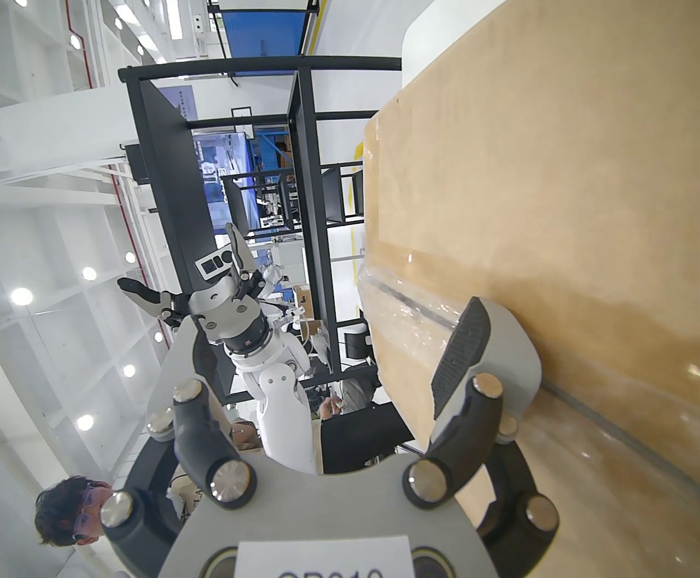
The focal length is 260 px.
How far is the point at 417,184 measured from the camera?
13.7 cm

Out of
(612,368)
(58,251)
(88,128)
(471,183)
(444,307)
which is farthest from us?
(58,251)

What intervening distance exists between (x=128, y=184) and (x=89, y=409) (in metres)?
2.94

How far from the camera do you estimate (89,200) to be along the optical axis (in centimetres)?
326.6

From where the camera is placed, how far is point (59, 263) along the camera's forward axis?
287.9 centimetres

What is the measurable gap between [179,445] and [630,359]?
11.8cm

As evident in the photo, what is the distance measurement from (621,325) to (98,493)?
1265 millimetres

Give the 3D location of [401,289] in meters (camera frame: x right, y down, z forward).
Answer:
(0.035, 0.002, 0.168)

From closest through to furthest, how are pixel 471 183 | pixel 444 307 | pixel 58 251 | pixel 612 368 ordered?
pixel 612 368 < pixel 471 183 < pixel 444 307 < pixel 58 251

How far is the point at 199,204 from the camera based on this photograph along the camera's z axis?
0.71 metres

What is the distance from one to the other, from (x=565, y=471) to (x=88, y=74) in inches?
197.46

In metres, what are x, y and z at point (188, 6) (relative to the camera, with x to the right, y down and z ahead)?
(-2.245, -4.024, 3.383)

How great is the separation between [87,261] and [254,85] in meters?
3.02

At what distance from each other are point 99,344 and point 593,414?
183.35 inches

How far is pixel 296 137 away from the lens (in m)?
0.72

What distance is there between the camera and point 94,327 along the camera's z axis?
3.27 metres

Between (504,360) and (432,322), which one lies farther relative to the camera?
(432,322)

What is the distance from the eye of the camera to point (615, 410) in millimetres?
69

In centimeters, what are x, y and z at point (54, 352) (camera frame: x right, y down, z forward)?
(-318.4, 71.0, 270.2)

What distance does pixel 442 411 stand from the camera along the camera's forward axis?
0.253ft

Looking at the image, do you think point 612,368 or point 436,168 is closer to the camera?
point 612,368

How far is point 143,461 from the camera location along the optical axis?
0.07 m

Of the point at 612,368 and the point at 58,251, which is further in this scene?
the point at 58,251
